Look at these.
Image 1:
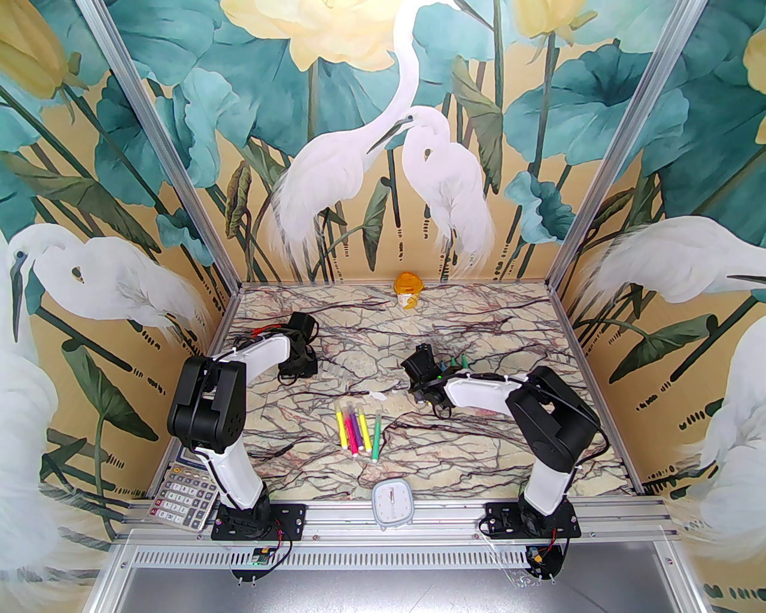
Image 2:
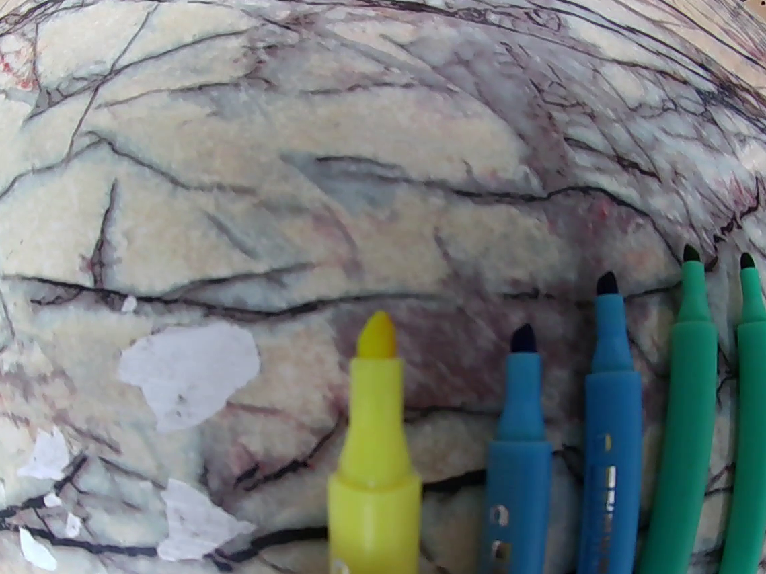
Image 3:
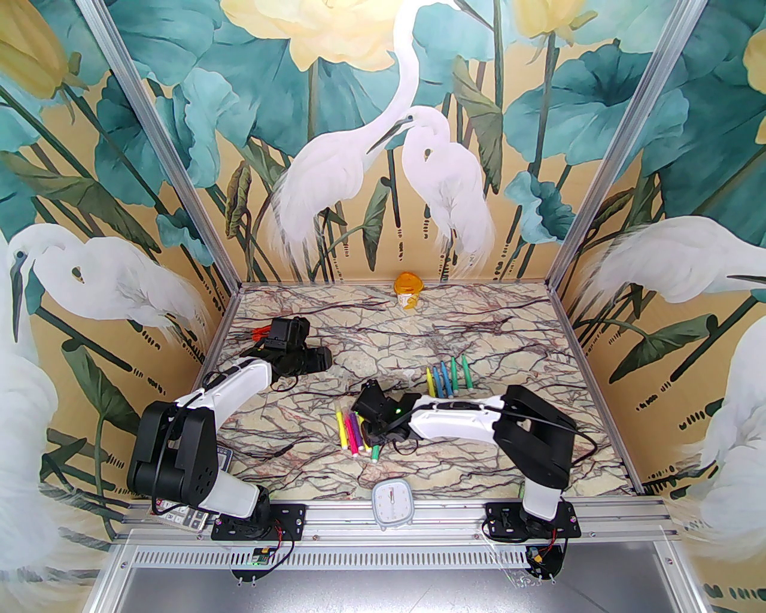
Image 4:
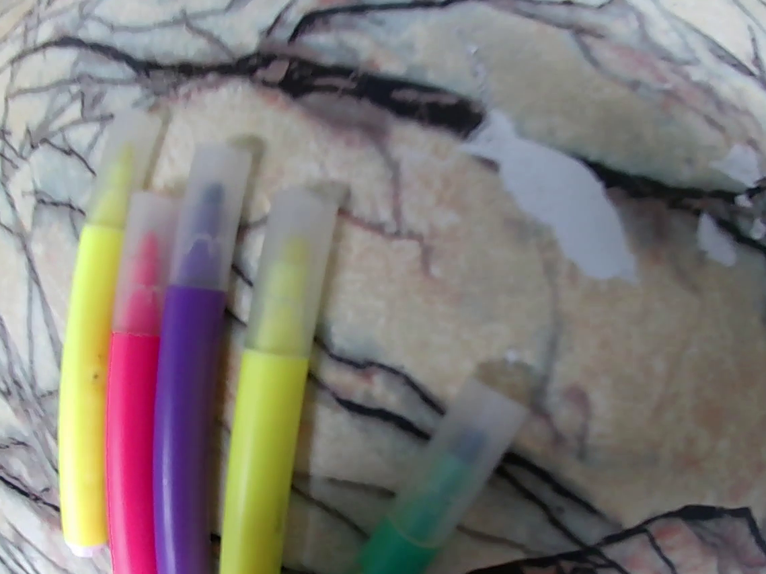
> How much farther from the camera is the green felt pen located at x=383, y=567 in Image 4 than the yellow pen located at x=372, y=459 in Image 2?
2.1 cm
